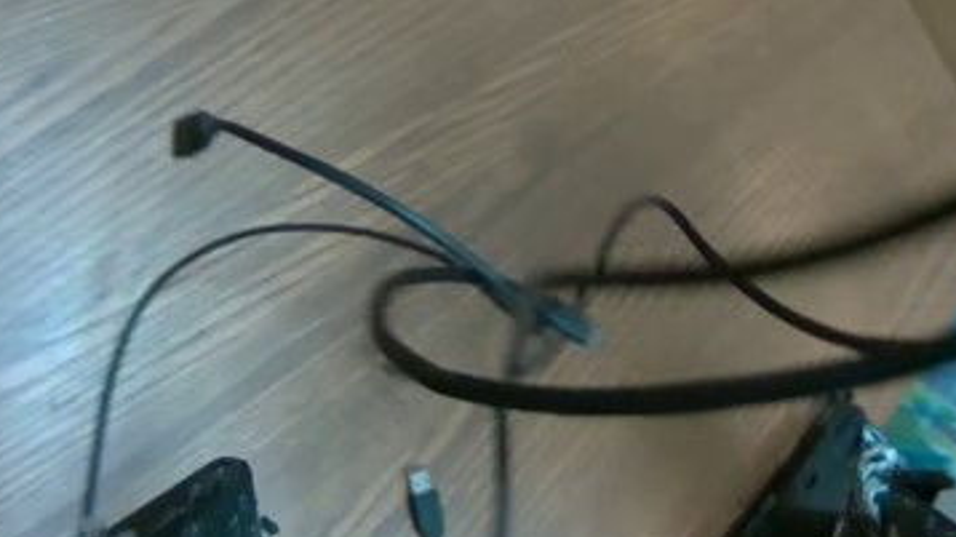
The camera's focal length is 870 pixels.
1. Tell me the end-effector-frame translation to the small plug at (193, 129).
20.6 centimetres to the left, then 10.5 centimetres down, then 38.2 centimetres forward
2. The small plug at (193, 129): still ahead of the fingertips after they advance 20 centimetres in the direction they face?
yes
